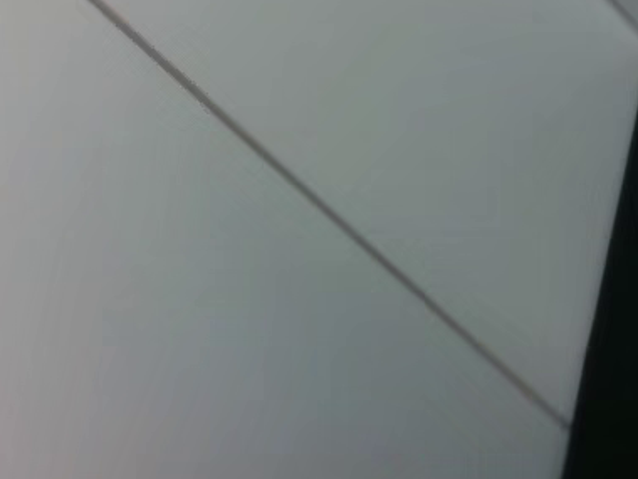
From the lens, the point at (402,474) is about 50 cm away.
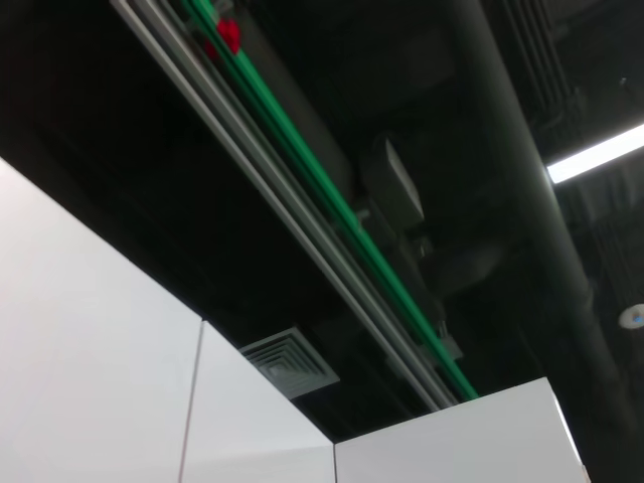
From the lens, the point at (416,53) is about 243 cm away.
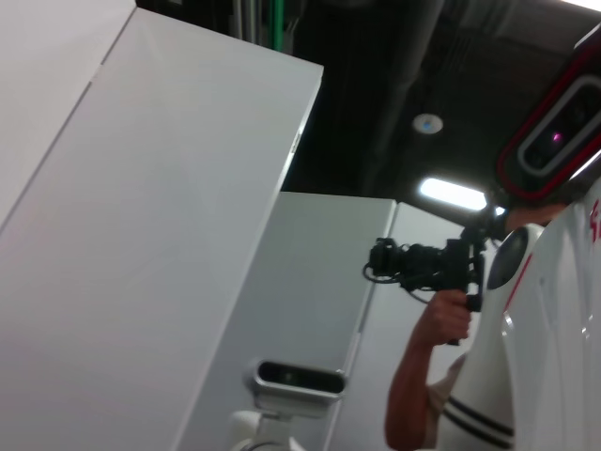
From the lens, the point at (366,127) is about 424 cm away.
